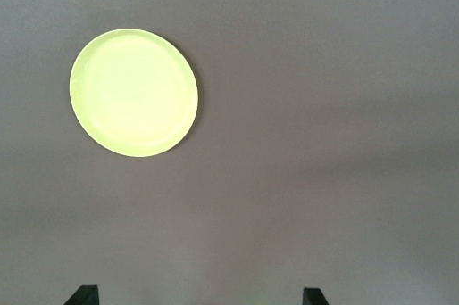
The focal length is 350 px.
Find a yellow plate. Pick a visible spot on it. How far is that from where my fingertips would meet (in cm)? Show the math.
Where the fingertips would meet: at (204, 296), depth ≈ 16.4 cm
Yellow plate: at (135, 94), depth ≈ 50.9 cm
Ahead = object depth − fingertip depth = 50.9 − 16.4 = 34.5 cm
Right of the fingertips ≈ -12.5 cm
Down from the fingertips ≈ -17.3 cm
Total distance = √(ahead² + right² + down²) = √(34.5² + (-12.5)² + (-17.3)²) = 40.6 cm
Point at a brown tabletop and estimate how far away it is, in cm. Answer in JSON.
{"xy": [341, 116], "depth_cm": 53.3}
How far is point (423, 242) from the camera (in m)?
0.624
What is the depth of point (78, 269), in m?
0.632
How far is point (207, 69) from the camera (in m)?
0.502
